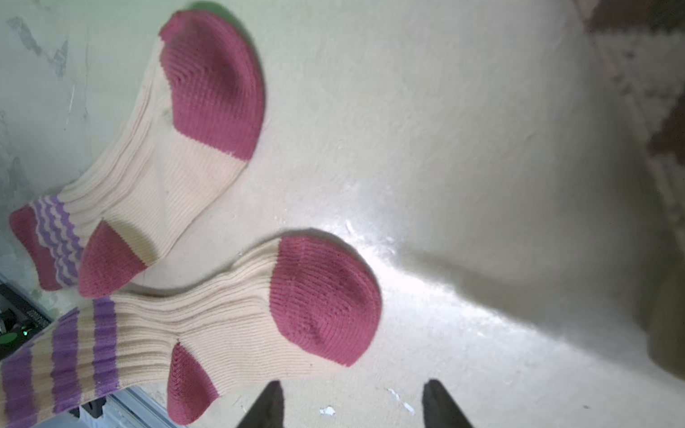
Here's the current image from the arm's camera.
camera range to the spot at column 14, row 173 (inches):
11
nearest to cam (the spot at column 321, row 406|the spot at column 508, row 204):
spot at column 508, row 204
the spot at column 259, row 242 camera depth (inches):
6
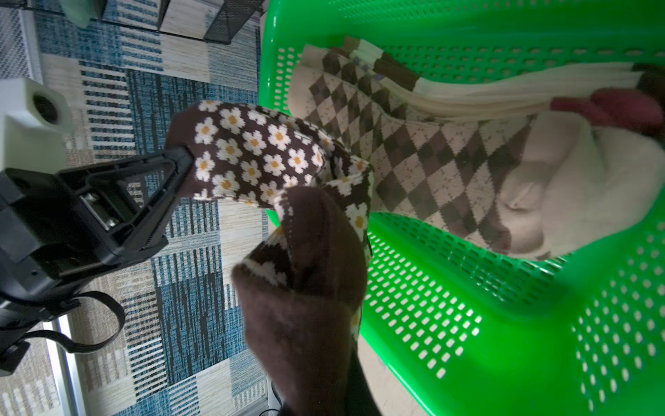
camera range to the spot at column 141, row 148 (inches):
19
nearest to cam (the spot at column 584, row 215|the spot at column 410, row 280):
spot at column 584, row 215
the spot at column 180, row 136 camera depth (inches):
7
